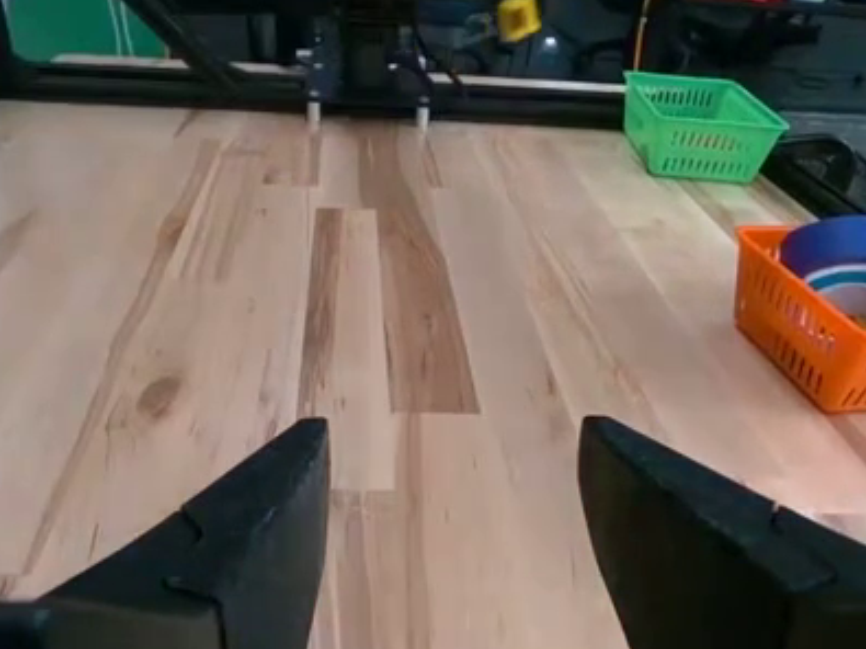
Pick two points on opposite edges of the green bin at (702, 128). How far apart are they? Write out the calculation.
True size ≈ 13.5 cm
Edges: (625, 122), (778, 135)
Size in the image = √((778 − 625)² + (135 − 122)²) = 154 px
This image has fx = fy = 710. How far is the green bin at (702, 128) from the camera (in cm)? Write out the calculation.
Distance = focal length × true size ÷ size in the image = 710 × 13.5 ÷ 154 = 62.2 cm
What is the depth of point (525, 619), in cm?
25.1
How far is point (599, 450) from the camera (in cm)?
9.6
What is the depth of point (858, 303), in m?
0.37
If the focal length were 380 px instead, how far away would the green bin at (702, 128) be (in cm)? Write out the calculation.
Distance = focal length × true size ÷ size in the image = 380 × 13.5 ÷ 154 = 33.3 cm
